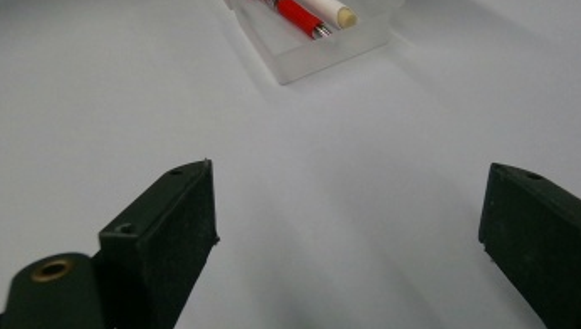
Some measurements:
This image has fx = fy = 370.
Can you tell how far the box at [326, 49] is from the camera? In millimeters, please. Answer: Looks like 189 mm.
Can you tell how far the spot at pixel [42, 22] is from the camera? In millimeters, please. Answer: Looks like 279 mm.
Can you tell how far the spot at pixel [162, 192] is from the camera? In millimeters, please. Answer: Looks like 80 mm.
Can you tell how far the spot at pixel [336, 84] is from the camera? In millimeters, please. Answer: Looks like 188 mm.
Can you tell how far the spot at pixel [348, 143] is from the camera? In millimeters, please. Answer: Looks like 164 mm.
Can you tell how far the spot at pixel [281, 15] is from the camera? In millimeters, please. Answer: Looks like 231 mm.
